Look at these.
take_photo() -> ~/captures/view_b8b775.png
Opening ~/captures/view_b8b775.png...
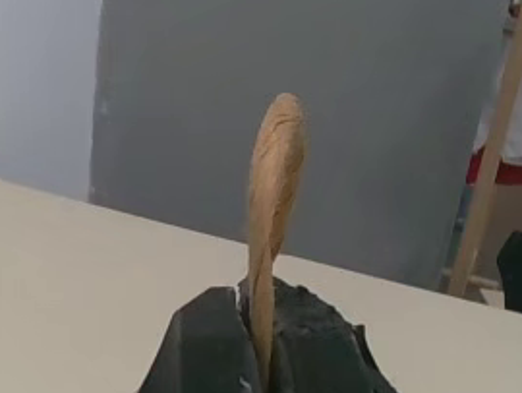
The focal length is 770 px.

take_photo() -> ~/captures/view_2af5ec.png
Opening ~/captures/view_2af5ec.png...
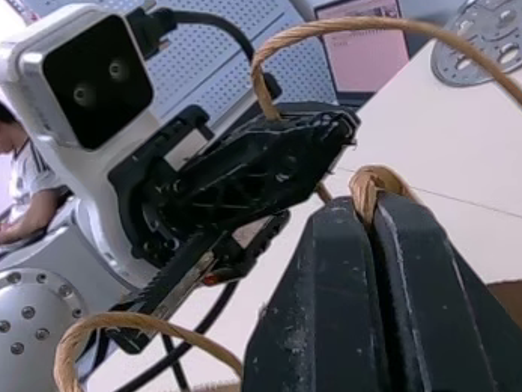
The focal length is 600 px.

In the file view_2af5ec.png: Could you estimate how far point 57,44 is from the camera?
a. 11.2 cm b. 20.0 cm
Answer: b. 20.0 cm
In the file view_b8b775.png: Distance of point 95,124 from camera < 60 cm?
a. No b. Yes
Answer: a. No
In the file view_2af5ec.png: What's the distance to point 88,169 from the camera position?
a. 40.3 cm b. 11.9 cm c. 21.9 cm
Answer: c. 21.9 cm
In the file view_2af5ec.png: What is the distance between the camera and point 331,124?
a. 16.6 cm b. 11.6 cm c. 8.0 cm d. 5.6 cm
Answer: a. 16.6 cm
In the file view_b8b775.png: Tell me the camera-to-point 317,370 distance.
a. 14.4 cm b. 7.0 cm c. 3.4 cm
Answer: b. 7.0 cm
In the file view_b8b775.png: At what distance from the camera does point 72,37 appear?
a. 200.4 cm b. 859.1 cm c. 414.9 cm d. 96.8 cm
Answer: d. 96.8 cm
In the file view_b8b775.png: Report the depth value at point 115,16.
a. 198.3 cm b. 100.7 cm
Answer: b. 100.7 cm
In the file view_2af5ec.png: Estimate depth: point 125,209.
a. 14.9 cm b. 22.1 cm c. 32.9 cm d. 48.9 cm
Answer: b. 22.1 cm
